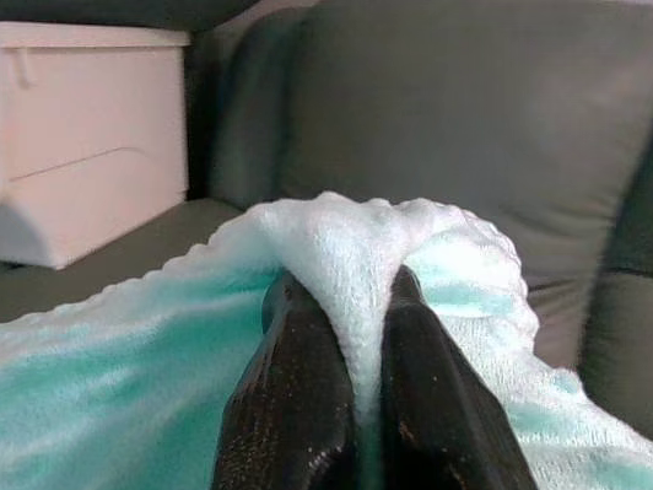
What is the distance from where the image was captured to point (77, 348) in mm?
106

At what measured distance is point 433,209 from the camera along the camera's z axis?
13.7 centimetres

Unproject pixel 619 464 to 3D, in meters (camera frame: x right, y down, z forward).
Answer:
(0.050, 0.038, 0.087)

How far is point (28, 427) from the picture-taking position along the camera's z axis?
9.8 centimetres

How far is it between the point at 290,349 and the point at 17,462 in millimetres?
69

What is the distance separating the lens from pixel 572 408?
0.317 feet

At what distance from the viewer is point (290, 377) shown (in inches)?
2.43

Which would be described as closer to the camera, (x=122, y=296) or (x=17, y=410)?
(x=17, y=410)

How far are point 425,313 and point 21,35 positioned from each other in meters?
0.607

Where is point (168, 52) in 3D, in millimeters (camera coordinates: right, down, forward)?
(-251, -307, 786)

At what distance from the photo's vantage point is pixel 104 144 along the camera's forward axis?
2.219 feet

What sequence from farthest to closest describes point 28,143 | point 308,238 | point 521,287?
1. point 28,143
2. point 521,287
3. point 308,238

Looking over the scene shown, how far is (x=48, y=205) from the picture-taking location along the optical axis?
59.7 cm

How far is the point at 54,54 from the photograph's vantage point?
56.2cm

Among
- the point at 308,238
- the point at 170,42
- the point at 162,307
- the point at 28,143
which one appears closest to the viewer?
the point at 308,238

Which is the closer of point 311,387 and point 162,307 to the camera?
point 311,387

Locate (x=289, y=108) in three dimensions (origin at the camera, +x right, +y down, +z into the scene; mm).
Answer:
(-63, -231, 850)

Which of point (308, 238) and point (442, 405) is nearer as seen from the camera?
point (442, 405)

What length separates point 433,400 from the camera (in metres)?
0.062

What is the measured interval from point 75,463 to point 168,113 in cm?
79.4

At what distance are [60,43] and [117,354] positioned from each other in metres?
0.592

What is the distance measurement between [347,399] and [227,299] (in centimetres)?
5.2

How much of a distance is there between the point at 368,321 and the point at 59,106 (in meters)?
0.631
